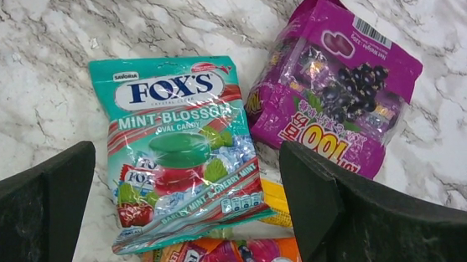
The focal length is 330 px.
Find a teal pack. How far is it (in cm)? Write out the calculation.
Location: (184, 172)
Edge pixels: (169, 58), (193, 238)
Size in pixels = sqrt((193 - 169)^2 + (238 - 58)^2) = 182 px
True size ≈ 16.1 cm
Depth = focal length * true size / size in pixels = 330 * 16.1 / 182 = 29.2 cm
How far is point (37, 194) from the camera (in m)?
0.094
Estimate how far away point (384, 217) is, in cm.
6.8
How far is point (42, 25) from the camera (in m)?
0.304
